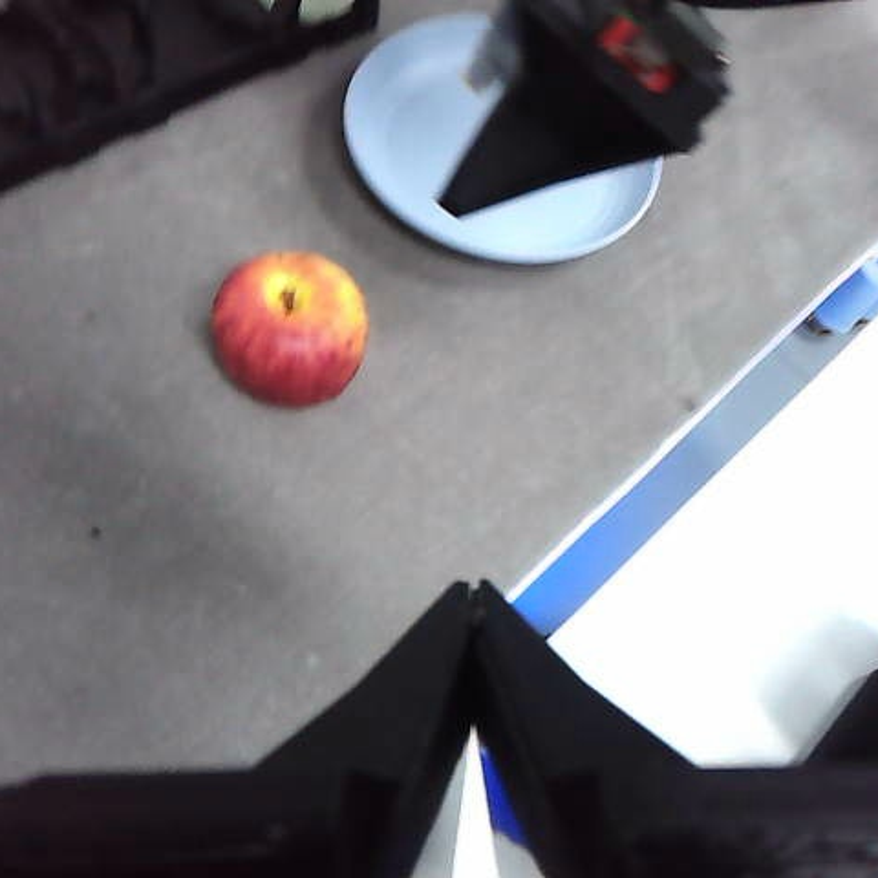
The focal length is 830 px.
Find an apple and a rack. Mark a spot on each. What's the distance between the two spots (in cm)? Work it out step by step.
Apple: at (289, 324), depth: about 40.1 cm
Rack: at (55, 90), depth: about 46.8 cm
Difference in the image plane: about 20.2 cm
Depth difference = 46.8 - 40.1 = 6.7 cm
Straight-line distance = sqrt(difference in the image plane^2 + depth difference^2) = sqrt(20.2^2 + 6.7^2) = 21.3 cm
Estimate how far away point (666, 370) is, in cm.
48.0
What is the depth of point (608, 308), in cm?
49.2
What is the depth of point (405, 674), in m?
0.098
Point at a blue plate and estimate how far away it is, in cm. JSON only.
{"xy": [419, 128], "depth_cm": 52.2}
